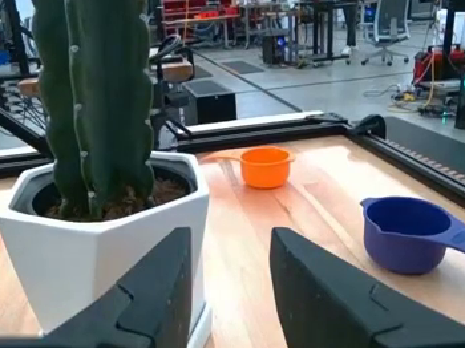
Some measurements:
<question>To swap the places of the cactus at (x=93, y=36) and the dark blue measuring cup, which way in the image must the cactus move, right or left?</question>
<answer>Right.</answer>
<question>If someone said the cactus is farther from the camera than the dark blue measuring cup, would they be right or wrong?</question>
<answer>Wrong.</answer>
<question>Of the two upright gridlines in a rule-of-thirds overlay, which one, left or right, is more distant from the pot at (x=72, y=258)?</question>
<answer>Right.</answer>
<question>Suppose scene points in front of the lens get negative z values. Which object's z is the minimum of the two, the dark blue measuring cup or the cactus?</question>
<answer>The dark blue measuring cup.</answer>
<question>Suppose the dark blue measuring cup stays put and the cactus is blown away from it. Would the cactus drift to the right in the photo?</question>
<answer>No.</answer>
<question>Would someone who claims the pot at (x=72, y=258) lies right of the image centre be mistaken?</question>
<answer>Yes.</answer>
